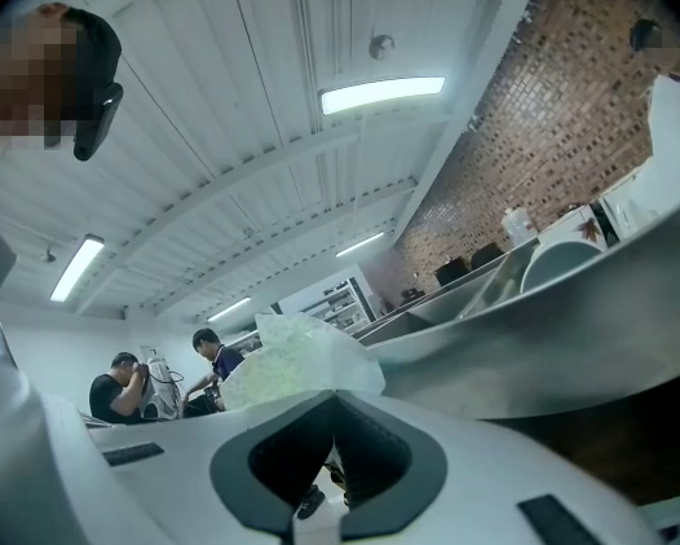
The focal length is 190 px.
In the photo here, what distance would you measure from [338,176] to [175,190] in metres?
1.802

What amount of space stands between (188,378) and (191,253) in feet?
7.297

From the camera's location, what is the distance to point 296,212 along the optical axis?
2655mm

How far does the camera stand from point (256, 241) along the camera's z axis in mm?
2802

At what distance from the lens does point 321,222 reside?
2938mm

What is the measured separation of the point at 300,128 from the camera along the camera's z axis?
158.2cm

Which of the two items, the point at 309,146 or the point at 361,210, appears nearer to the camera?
the point at 309,146

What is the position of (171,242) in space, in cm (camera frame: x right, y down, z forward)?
(-198.7, -39.2, 189.1)

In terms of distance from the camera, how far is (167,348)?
100.28 inches

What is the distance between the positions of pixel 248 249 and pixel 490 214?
129.70 inches

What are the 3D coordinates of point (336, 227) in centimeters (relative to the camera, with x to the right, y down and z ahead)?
(-5.5, -77.5, 330.9)

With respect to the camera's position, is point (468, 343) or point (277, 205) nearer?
point (468, 343)

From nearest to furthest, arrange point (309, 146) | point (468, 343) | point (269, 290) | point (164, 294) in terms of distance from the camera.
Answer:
1. point (468, 343)
2. point (309, 146)
3. point (164, 294)
4. point (269, 290)

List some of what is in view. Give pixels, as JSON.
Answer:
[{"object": "packet", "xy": [296, 355]}]

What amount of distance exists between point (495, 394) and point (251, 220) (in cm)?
268.1

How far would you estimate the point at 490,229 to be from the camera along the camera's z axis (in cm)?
197.4

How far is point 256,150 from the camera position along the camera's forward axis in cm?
157.8

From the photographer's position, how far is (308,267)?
3.828 meters
